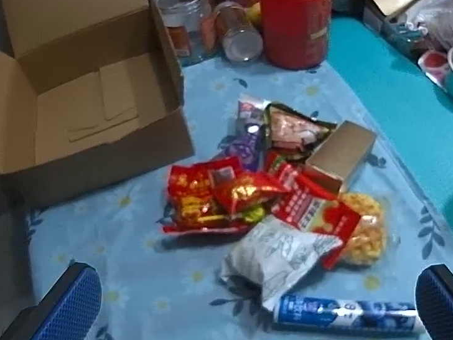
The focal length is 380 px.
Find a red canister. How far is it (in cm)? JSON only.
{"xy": [295, 12], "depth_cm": 47.4}
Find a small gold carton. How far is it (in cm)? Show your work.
Location: (339, 155)
Edges: (322, 141), (358, 166)
Size in pixels = sqrt((358 - 322)^2 + (166 - 141)^2) = 44 px
Actual size ≈ 4.8 cm
Distance = focal length * actual size / size in pixels = 380 * 4.8 / 44 = 41.5 cm
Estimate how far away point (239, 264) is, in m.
0.347
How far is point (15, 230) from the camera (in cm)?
75.0
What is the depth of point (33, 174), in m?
0.384
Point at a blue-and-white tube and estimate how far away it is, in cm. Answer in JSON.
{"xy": [348, 317], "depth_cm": 31.4}
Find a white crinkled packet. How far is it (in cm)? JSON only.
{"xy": [277, 255], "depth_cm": 32.4}
